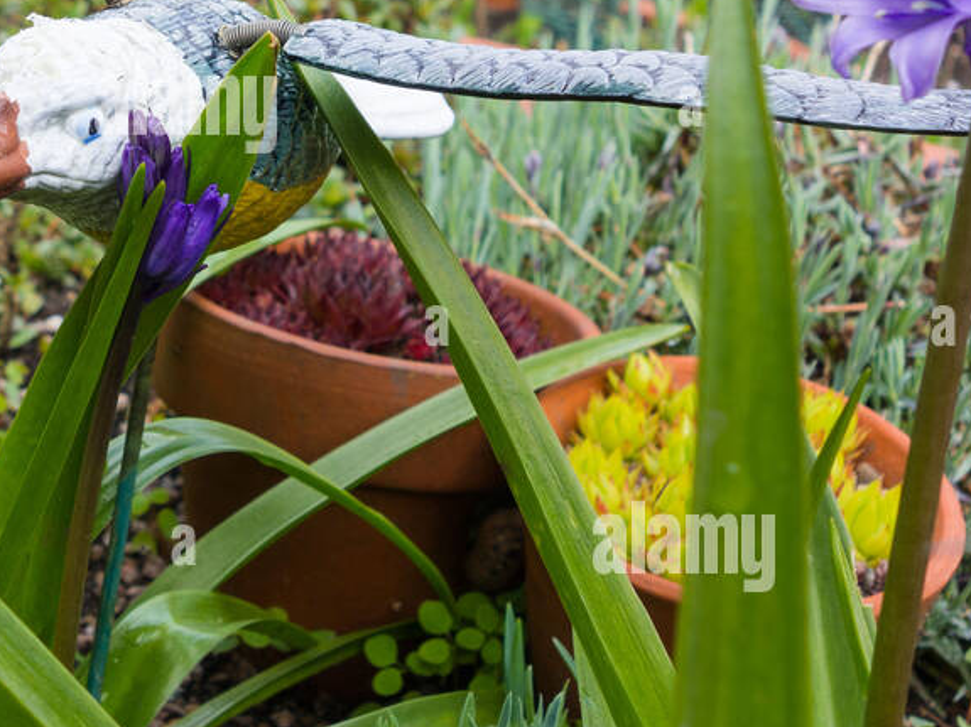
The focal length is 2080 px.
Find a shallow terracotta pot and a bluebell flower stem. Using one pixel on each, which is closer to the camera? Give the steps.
Shallow terracotta pot: at (667, 592), depth: about 73.4 cm
Bluebell flower stem: at (951, 360), depth: about 48.6 cm
Depths: 48.6 < 73.4
Closer: bluebell flower stem
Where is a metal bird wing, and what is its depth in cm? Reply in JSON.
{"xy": [688, 86], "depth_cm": 54.7}
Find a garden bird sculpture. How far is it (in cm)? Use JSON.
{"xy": [198, 37], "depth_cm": 66.4}
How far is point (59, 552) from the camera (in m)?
0.65
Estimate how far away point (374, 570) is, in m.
0.85
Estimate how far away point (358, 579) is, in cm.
84.9
